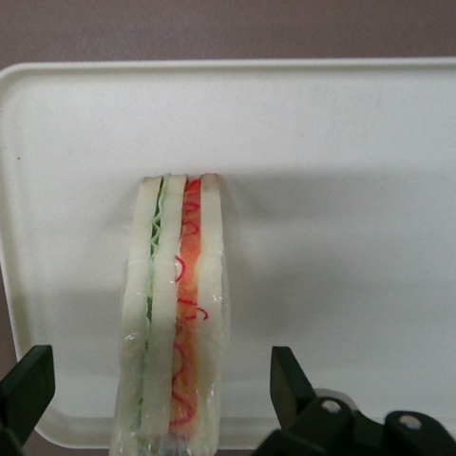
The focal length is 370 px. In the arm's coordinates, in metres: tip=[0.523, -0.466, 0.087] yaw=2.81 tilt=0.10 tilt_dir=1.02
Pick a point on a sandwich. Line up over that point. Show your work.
Sandwich: pixel (176, 304)
Going straight down, the gripper lands at: (165, 350)
Error right in the image ≈ 0.005 m
Error up in the image ≈ 0.016 m
Image right, in the arm's axes = (cos(yaw), sin(yaw)) = (cos(2.81), sin(2.81)) = (-0.946, 0.326)
Image up, in the arm's axes = (-sin(yaw), cos(yaw)) = (-0.326, -0.946)
Move = error right × image right + error up × image up = 0.005 × (-0.946, 0.326) + 0.016 × (-0.326, -0.946) = (-0.010, -0.014) m
Target = tip + move = (0.523, -0.466) + (-0.010, -0.014) = (0.513, -0.480) m
Length of the move = √((-0.010)² + (-0.014)²) = 0.017 m
Already lined up (within 0.02 m)? 0.017 < 0.02, so yes
